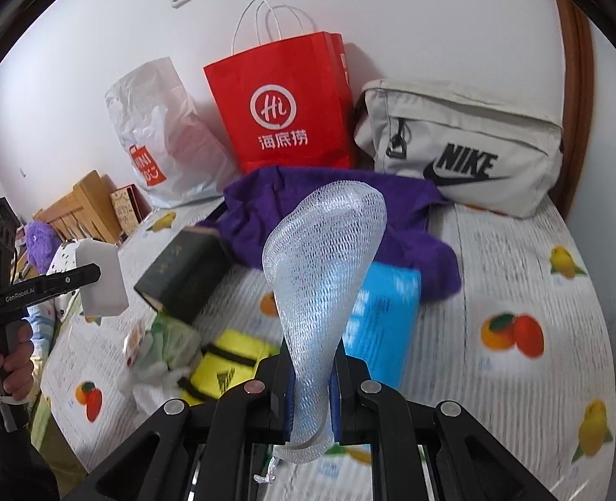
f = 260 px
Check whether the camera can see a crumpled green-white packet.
yes
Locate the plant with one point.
not found
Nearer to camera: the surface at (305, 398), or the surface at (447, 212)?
the surface at (305, 398)
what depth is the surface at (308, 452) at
9.3 cm
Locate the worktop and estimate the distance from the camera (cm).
(518, 258), 26.2 cm
